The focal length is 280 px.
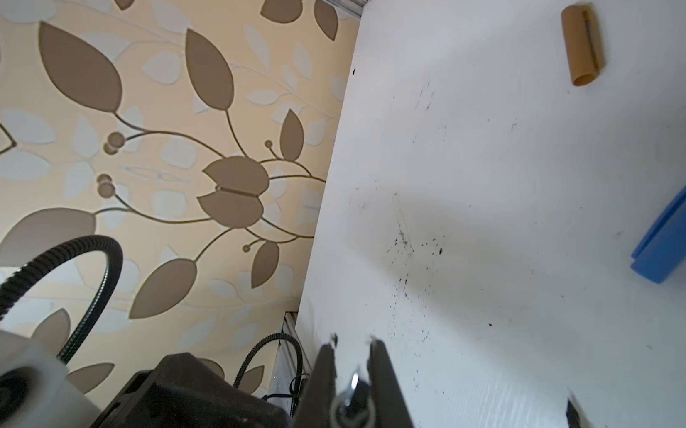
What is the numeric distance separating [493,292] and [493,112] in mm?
150

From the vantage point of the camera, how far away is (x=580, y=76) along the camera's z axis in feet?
0.58

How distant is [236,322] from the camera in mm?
681

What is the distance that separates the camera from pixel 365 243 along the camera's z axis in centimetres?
42.3

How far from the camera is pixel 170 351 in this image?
0.64 meters

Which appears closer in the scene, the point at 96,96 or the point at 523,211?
the point at 523,211

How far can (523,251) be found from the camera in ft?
0.67

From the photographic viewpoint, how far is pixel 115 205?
1.824 feet

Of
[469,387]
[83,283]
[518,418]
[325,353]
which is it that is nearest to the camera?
[325,353]

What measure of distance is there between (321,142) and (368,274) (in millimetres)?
393

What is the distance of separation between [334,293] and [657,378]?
397 mm

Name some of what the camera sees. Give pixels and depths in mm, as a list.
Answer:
- orange-brown cap (582,44): 178 mm

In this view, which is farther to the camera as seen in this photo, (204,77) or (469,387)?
(204,77)

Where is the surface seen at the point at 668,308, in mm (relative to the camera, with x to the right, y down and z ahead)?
(162, 44, 136)

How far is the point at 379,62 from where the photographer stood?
48.5 cm

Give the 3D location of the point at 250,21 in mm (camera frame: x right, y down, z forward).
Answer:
(-200, -393, 594)

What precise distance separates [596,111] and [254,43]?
630 mm

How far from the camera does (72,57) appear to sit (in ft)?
1.63
